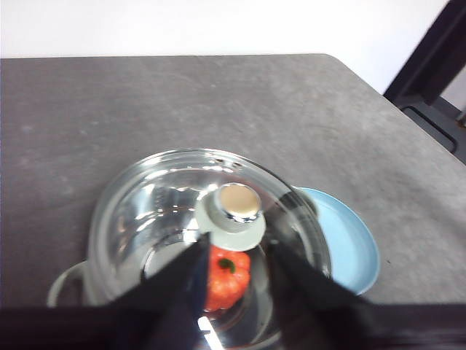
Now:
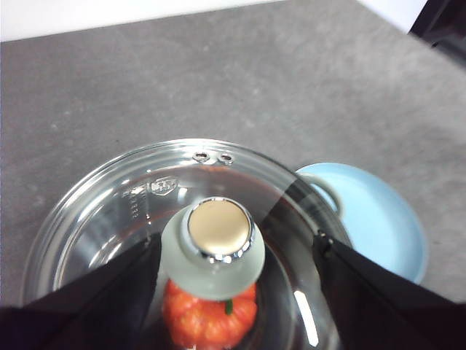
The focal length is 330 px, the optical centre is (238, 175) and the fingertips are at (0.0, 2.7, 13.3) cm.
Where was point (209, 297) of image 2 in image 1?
[226, 249]
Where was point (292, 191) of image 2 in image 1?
[285, 200]
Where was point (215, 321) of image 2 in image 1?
[221, 281]
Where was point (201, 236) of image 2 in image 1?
[227, 205]
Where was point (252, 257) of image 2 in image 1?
[255, 228]
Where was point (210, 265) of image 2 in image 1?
[230, 226]
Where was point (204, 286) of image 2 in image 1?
[222, 241]
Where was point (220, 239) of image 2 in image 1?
[238, 209]
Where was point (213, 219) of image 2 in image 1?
[236, 196]
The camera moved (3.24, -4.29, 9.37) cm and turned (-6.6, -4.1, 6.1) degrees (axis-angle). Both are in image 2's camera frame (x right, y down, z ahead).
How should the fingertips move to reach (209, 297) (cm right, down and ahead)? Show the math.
Same point in image 1: (226, 249)
Lens distortion: small
Without the rotation = (226, 249) rotated by (6.6, 4.1, -6.1) degrees = (255, 210)
Shift in y = 210 − 297 = -87 px
Pixels from centre = 210 − 175 = 35 px
Depth = (focal length × move down − pixels from centre × move ahead) ÷ shift = (330 × (-4.29) − 35 × 9.37) ÷ (-87) = (-1415.7 − 327.95) ÷ (-87) = -1743.65 ÷ (-87) = 20.0 cm
Right of the camera = (x − centre x) × depth ÷ focal length = (209 − 238) × 20.0 ÷ 330 = -1.8 cm
Down from the camera = (y − centre y) × depth ÷ focal length = (297 − 175) × 20.0 ÷ 330 = 7.4 cm
From the fingertips = (right, down, depth) − fingertips = (-1.8, 7.4, 20.0) − (0.0, 2.7, 13.3) = (-1.8, 4.7, 6.7) cm
Is that point where the fingertips would close? no
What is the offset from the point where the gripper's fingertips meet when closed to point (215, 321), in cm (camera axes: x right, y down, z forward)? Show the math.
Same point in image 1: (221, 281)
Lens distortion: small
Without the rotation = (221, 281) rotated by (6.6, 4.1, -6.1) degrees = (254, 240)
Shift in y = 240 − 321 = -81 px
Pixels from centre = 240 − 175 = 65 px
Depth = (focal length × move down − pixels from centre × move ahead) ÷ shift = (330 × (-4.29) − 65 × 9.37) ÷ (-81) = (-1415.7 − 609.05) ÷ (-81) = -2024.75 ÷ (-81) = 25.0 cm
Right of the camera = (x − centre x) × depth ÷ focal length = (215 − 238) × 25.0 ÷ 330 = -1.7 cm
Down from the camera = (y − centre y) × depth ÷ focal length = (321 − 175) × 25.0 ÷ 330 = 11.1 cm
From the fingertips = (right, down, depth) − fingertips = (-1.7, 11.1, 25.0) − (0.0, 2.7, 13.3) = (-1.7, 8.4, 11.7) cm
Is that point where the fingertips would close? no
